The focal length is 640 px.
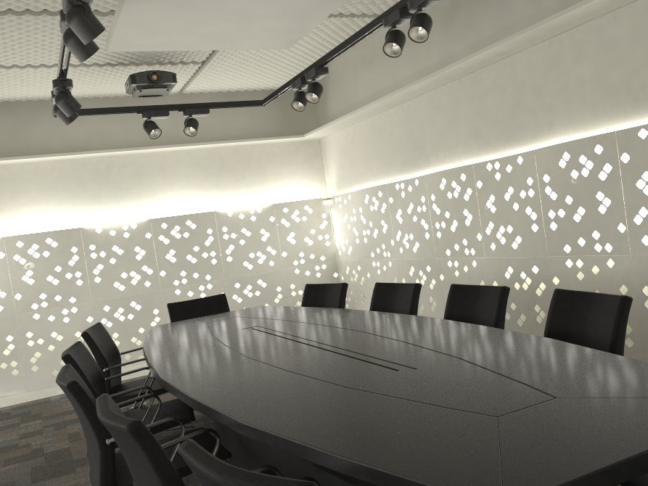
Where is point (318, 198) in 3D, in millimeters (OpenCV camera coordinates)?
(-58, -451, 6507)

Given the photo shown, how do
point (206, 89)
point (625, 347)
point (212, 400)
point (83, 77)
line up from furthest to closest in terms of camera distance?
point (206, 89)
point (83, 77)
point (625, 347)
point (212, 400)

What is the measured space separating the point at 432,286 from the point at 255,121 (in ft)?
8.30

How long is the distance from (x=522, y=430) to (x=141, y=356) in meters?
5.05

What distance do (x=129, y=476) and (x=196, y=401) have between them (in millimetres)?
451

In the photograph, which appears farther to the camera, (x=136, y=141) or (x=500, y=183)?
(x=136, y=141)

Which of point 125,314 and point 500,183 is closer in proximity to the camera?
point 500,183

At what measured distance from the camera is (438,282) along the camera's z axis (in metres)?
4.97

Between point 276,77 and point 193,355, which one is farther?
point 276,77

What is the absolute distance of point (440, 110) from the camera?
15.6ft

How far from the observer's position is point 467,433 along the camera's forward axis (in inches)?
54.1

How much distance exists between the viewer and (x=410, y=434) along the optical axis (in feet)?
4.65

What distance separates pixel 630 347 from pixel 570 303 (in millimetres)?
1200

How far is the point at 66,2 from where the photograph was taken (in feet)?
7.31

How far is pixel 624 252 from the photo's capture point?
11.1 ft

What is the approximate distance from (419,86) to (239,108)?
2328mm

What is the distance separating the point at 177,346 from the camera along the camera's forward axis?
3.14m

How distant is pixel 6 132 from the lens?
5511 millimetres

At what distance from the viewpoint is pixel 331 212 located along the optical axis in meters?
6.55

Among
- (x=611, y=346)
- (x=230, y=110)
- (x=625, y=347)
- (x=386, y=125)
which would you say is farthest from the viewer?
(x=230, y=110)

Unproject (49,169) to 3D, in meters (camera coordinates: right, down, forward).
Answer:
(-2.38, -0.64, 5.64)

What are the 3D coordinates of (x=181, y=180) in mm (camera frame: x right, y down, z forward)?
(-1342, -585, 6104)

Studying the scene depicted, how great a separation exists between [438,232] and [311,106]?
2.37 m
